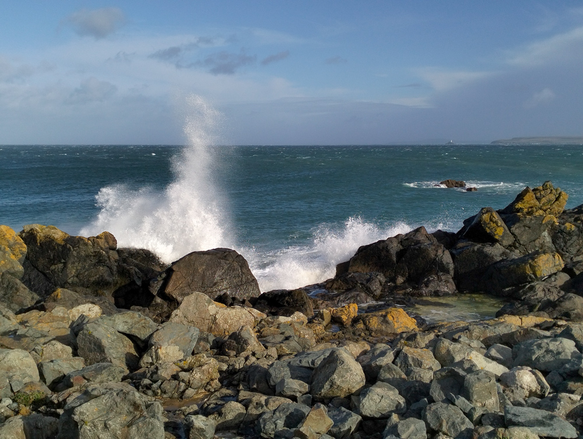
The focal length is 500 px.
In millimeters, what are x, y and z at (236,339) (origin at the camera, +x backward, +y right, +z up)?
(-9352, -1027, -2228)

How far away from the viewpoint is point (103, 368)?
7.68 meters

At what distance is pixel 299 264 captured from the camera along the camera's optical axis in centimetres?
1888

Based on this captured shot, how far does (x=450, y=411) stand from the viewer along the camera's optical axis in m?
5.58

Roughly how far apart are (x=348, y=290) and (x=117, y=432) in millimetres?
10748

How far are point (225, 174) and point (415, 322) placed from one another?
4433 centimetres

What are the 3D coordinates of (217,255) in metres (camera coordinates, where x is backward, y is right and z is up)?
(-14.91, -2.21, -1.07)

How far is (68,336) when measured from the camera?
8.94 metres

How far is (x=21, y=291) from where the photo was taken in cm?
1247

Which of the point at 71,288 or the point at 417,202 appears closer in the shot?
the point at 71,288

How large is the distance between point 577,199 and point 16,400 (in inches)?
1469

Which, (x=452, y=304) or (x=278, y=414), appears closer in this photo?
(x=278, y=414)

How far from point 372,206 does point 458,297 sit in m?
19.3

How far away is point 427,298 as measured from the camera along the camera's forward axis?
15148mm

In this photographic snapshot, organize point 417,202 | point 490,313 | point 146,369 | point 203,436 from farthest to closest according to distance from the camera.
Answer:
point 417,202
point 490,313
point 146,369
point 203,436

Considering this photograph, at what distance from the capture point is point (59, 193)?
3922 cm

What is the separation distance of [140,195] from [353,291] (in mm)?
15127

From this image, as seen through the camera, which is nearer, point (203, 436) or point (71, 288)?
point (203, 436)

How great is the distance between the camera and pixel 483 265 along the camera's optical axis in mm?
16125

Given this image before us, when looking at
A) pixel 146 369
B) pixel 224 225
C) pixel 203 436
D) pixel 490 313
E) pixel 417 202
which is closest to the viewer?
pixel 203 436

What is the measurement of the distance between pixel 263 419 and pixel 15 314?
7.61 meters

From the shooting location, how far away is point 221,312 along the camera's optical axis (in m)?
11.2

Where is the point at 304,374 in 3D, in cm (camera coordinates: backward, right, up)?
(-736, 19, -228)
